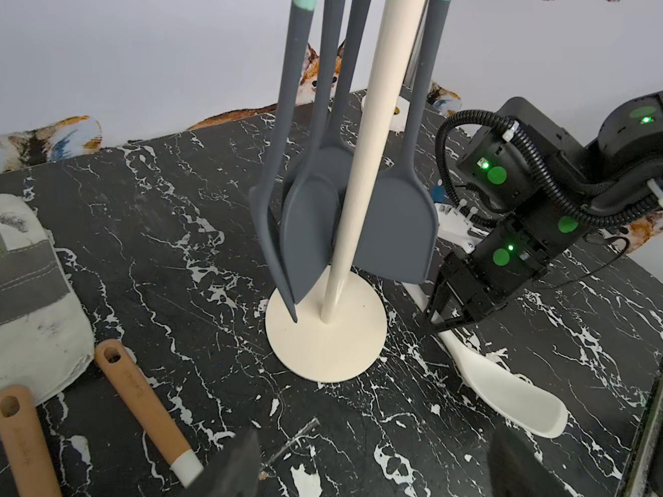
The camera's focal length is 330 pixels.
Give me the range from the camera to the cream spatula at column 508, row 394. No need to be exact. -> About 0.33 m from the camera.
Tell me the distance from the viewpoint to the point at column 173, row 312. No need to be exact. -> The camera is 0.37 m from the point at column 173, row 312.
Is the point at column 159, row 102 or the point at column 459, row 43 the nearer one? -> Pretty sure it's the point at column 159, row 102.
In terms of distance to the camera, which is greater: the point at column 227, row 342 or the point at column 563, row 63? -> The point at column 563, row 63, I'd say.
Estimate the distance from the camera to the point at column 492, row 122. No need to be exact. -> Roughly 0.24 m from the viewpoint.
